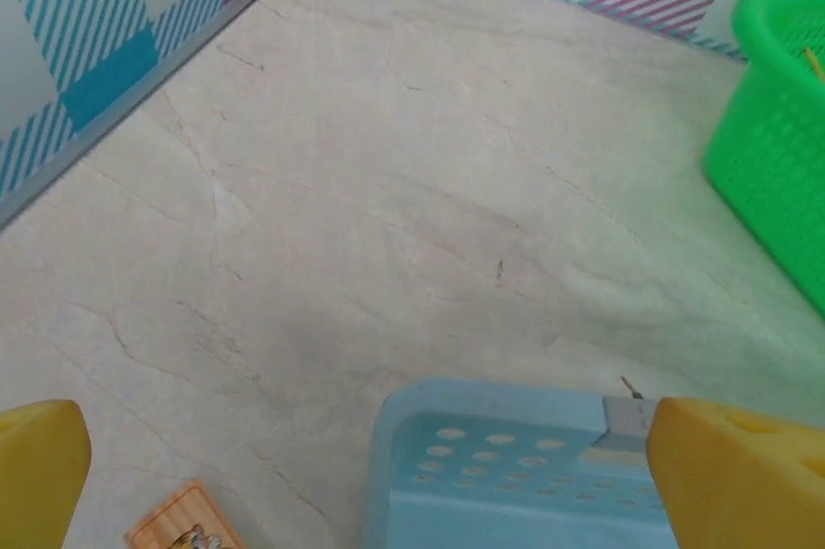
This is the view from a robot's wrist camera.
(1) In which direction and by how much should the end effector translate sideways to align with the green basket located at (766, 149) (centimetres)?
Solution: 20.1 cm right.
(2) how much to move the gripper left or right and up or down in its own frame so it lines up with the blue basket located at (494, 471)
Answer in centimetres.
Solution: 4.3 cm right, 8.2 cm down.
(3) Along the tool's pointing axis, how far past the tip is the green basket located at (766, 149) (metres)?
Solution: About 0.194 m.
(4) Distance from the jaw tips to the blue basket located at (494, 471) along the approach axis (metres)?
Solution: About 0.060 m.
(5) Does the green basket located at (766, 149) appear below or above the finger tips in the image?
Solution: Above.
